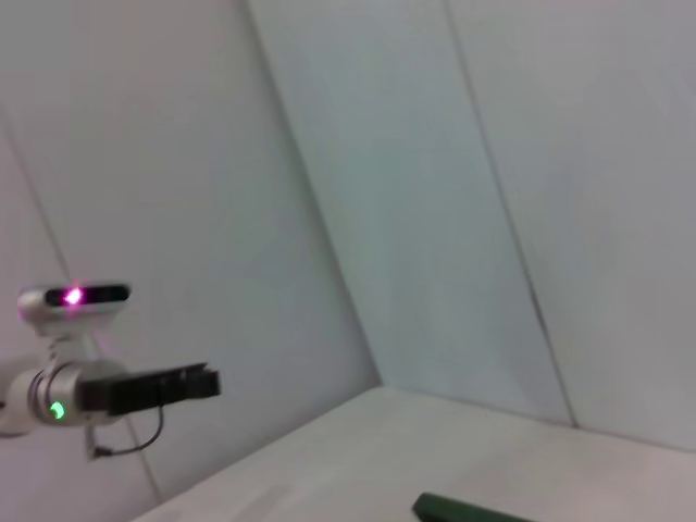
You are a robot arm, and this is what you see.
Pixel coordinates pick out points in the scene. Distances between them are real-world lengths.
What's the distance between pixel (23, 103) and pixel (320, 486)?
611mm or so.
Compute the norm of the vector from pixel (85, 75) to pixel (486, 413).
Around 691mm.
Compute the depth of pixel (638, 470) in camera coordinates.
Estimated at 613mm.
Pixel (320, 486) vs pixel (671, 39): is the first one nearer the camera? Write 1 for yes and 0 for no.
0
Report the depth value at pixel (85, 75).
Approximately 880mm.
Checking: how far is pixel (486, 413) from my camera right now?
I'd say 861mm.
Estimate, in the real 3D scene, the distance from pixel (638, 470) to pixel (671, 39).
Somewhere around 379mm.
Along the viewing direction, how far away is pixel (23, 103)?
That's 848mm.
